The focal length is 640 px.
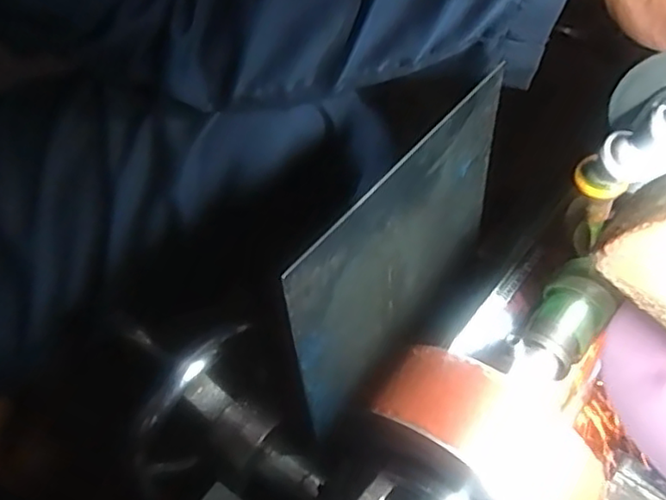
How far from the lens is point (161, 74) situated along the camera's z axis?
0.364m

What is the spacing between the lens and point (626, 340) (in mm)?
252

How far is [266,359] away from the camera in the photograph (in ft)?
1.274

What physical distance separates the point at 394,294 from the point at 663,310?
0.532 feet

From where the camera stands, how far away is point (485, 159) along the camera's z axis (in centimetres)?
37.9

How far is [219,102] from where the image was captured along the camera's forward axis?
0.386 meters

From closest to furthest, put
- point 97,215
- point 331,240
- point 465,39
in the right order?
point 331,240
point 465,39
point 97,215

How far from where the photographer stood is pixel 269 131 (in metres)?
0.410

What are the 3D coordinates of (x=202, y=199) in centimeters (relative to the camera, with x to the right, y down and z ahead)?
(-8.4, -3.2, 41.0)

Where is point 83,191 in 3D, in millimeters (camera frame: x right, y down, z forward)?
(-167, -39, 422)

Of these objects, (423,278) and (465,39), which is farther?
(423,278)

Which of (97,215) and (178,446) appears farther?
(97,215)

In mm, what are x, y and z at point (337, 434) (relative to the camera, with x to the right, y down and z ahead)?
(2, 105, 367)

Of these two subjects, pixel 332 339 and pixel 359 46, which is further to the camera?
pixel 359 46

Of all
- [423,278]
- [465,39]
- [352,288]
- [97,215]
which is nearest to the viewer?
[352,288]

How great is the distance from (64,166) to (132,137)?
0.052 metres

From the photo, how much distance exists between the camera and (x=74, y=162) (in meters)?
0.420

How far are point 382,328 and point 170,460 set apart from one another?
14.9 cm

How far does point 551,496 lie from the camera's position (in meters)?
0.181

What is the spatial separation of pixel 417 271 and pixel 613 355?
0.426 ft

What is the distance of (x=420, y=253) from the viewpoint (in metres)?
0.360

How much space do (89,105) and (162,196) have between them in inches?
3.09

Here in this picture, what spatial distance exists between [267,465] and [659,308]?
23.8 cm
